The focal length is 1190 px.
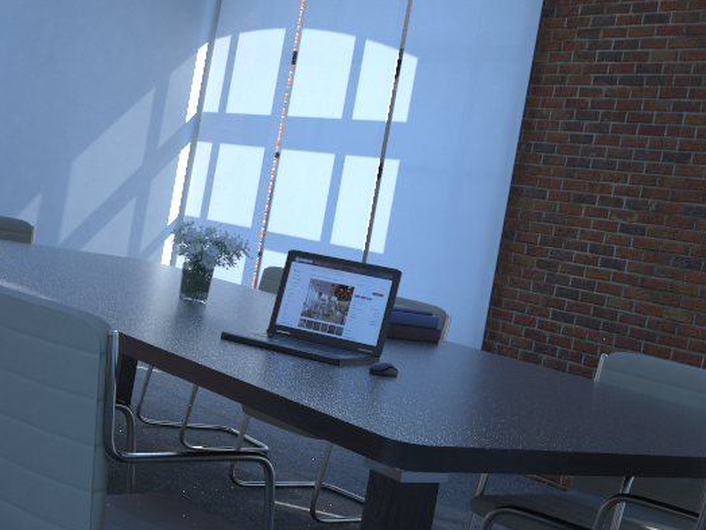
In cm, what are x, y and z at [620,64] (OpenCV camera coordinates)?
(145, -109, 647)

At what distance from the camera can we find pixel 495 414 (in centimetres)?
284

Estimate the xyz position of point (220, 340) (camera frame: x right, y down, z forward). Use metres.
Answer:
(-0.38, 0.21, 3.38)

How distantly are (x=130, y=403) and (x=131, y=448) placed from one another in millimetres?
3595

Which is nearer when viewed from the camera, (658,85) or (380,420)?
(380,420)

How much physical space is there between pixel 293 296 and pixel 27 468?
49.7 inches

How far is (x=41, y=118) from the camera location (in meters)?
9.19

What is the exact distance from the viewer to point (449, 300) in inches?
284

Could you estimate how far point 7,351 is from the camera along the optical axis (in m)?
2.61

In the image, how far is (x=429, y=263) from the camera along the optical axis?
7.41 metres

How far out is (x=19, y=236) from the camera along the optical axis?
6639 millimetres

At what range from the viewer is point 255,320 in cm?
422

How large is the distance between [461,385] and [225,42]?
22.6 ft

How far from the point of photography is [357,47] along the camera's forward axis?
27.2 ft

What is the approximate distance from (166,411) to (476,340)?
1830 mm

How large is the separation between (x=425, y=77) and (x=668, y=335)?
2532 millimetres

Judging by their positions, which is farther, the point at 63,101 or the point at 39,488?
the point at 63,101

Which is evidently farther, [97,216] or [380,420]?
[97,216]

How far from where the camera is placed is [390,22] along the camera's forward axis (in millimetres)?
8026

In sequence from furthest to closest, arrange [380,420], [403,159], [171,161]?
[171,161] > [403,159] > [380,420]

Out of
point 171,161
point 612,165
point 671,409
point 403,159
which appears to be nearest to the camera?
point 671,409

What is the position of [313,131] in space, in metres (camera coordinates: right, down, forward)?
(-0.29, -0.96, 8.58)

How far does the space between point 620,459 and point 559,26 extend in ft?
15.4
